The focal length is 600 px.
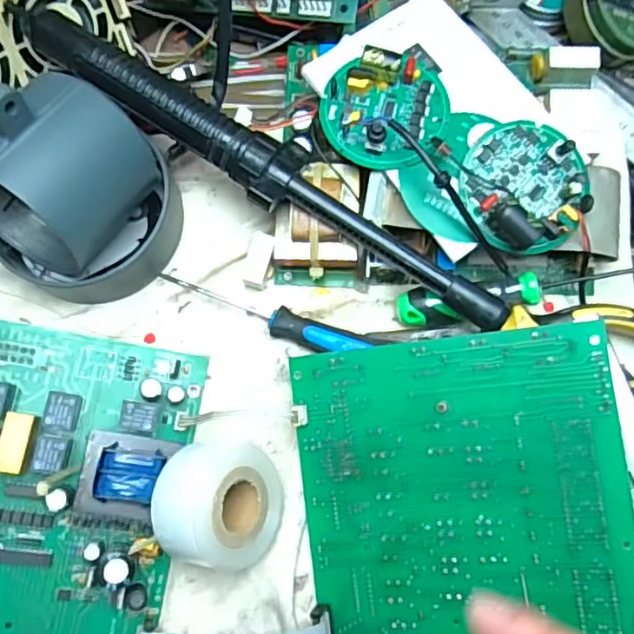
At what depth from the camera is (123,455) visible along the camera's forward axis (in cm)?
29.6

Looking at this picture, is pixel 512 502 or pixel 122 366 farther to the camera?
pixel 122 366

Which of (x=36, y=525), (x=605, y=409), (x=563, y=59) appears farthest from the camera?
(x=563, y=59)

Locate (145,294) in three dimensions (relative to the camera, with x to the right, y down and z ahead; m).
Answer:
(-0.104, -0.013, 0.359)

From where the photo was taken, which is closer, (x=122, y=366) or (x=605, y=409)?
(x=605, y=409)

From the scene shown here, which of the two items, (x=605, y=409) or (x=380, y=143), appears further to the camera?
(x=380, y=143)

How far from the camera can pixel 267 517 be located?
0.30 meters

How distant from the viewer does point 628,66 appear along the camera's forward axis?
40.2cm

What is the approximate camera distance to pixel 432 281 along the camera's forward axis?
0.32 meters

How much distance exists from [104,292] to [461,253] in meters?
0.21

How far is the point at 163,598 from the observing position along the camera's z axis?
0.32 meters

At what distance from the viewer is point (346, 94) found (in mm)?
332

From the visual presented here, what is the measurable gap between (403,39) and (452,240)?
0.404 feet

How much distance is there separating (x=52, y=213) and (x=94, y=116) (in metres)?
0.05

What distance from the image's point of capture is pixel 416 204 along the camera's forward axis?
0.33m

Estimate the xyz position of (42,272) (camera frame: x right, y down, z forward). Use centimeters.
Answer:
(-15.8, -2.6, 34.3)

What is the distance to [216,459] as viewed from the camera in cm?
30.4

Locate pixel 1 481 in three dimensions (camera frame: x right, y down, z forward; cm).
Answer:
(-16.4, 8.5, 30.9)

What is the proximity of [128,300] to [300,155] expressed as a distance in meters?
0.14

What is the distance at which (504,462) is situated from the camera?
11.53 inches

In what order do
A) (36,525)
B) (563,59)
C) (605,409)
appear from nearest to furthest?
(605,409)
(36,525)
(563,59)

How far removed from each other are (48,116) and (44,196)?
0.125 ft

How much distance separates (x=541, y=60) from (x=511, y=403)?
212 millimetres
